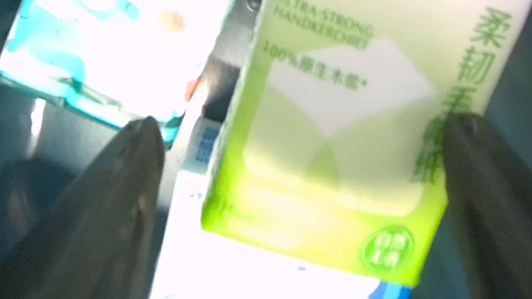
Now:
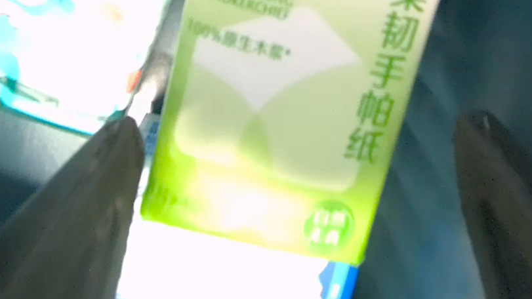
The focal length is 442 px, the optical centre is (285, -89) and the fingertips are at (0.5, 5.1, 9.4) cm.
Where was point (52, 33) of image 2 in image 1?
[117, 37]
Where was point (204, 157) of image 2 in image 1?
[271, 177]
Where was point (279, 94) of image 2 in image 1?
[351, 123]
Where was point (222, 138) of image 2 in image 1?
[290, 160]
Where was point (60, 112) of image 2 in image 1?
[120, 115]
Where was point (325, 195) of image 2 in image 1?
[389, 220]
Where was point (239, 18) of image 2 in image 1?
[316, 44]
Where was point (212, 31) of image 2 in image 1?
[288, 55]
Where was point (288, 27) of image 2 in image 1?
[366, 58]
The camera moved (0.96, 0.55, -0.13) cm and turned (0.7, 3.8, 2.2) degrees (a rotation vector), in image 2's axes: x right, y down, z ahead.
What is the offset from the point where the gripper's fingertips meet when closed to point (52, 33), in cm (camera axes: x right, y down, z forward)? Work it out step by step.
Same point in image 1: (117, 37)
Lens distortion: small
With the camera's turn undone = (117, 37) rotated by (-0.7, -3.8, -2.2) degrees = (87, 54)
Disparity in x = 87 - 52 = 35 px
Pixels from centre = 87 - 285 = -198 px
Depth = (focal length × move right - pixels from centre × move ahead) / disparity = (442 × 0.96 - (-198) × (-0.13)) / 35 = (424.32 - 25.74) / 35 = 398.58 / 35 = 11.4 cm
Right of the camera ≈ -6.0 cm
Down from the camera ≈ 2.9 cm
From the fingertips = (right, down, depth) - fingertips = (-6.0, 2.9, 11.4) - (0.5, 5.1, 9.4) = (-6.5, -2.2, 2.0) cm
Between the fingers? no
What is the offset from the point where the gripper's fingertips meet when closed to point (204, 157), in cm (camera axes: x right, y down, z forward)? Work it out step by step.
Same point in image 1: (271, 177)
Lens distortion: small
With the camera's turn undone = (271, 177) rotated by (-0.7, -3.8, -2.2) degrees = (252, 186)
Disparity in x = 252 - 204 = 48 px
Pixels from centre = 252 - 285 = -33 px
Depth = (focal length × move right - pixels from centre × move ahead) / disparity = (442 × 0.96 - (-33) × (-0.13)) / 48 = (424.32 - 4.29) / 48 = 420.03 / 48 = 8.8 cm
Right of the camera ≈ -1.6 cm
Down from the camera ≈ 4.6 cm
From the fingertips = (right, down, depth) - fingertips = (-1.6, 4.6, 8.8) - (0.5, 5.1, 9.4) = (-2.1, -0.5, -0.6) cm
Between the fingers? maybe
